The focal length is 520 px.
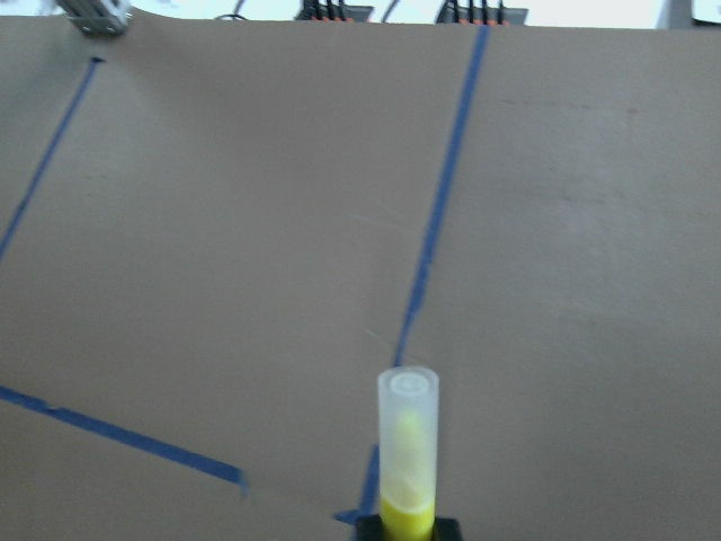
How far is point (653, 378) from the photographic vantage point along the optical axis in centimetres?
31.9

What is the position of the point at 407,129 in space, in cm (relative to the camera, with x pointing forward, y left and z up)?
(43.1, -3.8, 11.6)

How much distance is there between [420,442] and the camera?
5.24 inches

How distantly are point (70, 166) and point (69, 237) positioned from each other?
3.21 inches

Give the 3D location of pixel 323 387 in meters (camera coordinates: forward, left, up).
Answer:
(0.366, 0.027, -0.083)

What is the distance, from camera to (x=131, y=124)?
51.1 centimetres

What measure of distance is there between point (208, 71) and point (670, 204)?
422mm

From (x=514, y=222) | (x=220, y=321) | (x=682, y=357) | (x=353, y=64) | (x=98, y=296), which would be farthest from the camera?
(x=353, y=64)

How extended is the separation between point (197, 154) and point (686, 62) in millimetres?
408

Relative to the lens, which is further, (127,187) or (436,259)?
(127,187)

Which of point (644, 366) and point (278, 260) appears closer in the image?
point (644, 366)

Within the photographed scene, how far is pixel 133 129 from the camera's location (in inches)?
19.98

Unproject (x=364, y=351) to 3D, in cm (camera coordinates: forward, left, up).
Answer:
(36.9, -0.2, -5.8)

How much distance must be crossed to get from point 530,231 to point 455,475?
17.4cm

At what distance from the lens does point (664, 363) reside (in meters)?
0.320

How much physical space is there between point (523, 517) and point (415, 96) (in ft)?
1.072

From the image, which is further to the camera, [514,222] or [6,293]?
[6,293]

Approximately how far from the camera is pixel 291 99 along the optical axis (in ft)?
1.553

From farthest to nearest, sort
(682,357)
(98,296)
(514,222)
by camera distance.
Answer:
(98,296)
(514,222)
(682,357)

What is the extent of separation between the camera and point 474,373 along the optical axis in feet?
1.132

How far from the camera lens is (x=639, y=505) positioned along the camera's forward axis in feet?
0.970

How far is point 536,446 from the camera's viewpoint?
1.049 ft

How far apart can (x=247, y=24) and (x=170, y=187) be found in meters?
0.190
